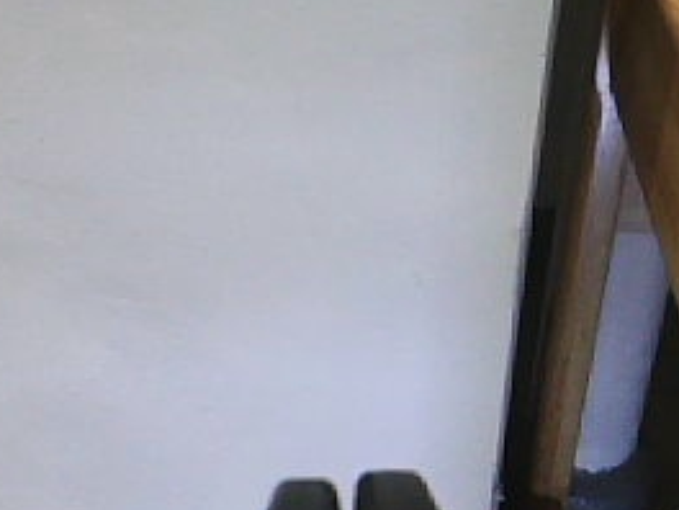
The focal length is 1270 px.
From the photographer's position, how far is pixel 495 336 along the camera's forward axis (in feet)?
2.80

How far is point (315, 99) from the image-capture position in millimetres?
754

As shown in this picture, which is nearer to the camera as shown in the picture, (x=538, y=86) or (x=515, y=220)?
(x=538, y=86)

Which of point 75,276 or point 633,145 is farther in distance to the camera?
point 75,276

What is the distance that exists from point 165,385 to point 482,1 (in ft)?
1.16

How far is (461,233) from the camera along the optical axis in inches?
31.75

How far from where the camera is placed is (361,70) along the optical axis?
2.437ft

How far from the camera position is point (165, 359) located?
2.864ft

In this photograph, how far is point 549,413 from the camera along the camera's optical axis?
1.14m

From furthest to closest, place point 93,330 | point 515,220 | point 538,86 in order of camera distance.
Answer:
point 93,330 > point 515,220 > point 538,86

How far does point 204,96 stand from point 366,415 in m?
0.27

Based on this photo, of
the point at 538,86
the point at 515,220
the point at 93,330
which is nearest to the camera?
the point at 538,86

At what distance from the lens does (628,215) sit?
101.5cm

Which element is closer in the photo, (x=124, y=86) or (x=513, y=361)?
(x=124, y=86)

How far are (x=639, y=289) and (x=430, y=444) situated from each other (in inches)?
11.34

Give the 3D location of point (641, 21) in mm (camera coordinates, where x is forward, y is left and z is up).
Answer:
(727, -173, 133)

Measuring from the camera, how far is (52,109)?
29.99 inches

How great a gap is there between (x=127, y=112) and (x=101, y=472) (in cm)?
30.4

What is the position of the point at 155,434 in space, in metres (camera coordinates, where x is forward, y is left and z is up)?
(0.914, 0.132, -0.128)

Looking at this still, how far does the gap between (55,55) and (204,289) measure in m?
0.19

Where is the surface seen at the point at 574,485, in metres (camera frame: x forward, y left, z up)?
(1.262, -0.233, -0.228)

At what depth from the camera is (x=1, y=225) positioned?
812 millimetres

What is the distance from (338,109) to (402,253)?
113 mm
